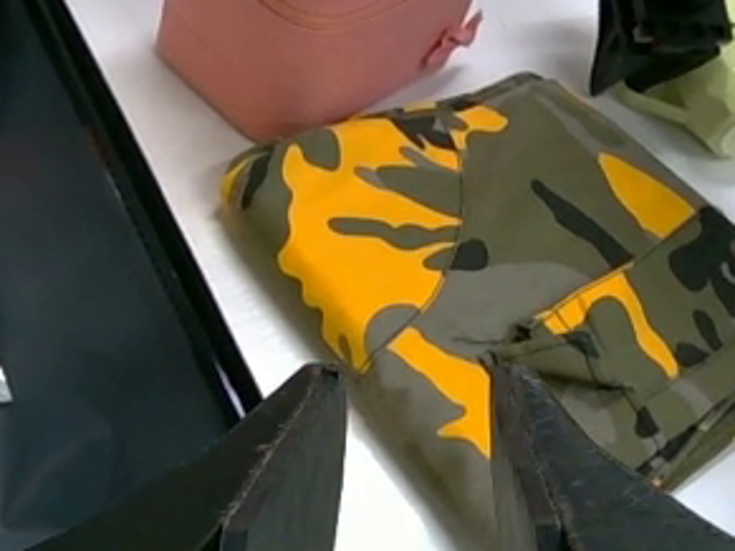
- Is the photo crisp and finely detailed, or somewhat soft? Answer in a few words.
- Somewhat soft
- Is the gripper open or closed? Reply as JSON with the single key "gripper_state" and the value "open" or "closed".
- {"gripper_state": "open"}
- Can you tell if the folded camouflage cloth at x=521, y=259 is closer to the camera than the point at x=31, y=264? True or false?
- false
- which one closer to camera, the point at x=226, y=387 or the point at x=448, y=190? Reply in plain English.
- The point at x=226, y=387, I think.
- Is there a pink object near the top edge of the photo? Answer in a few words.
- Yes, there is.
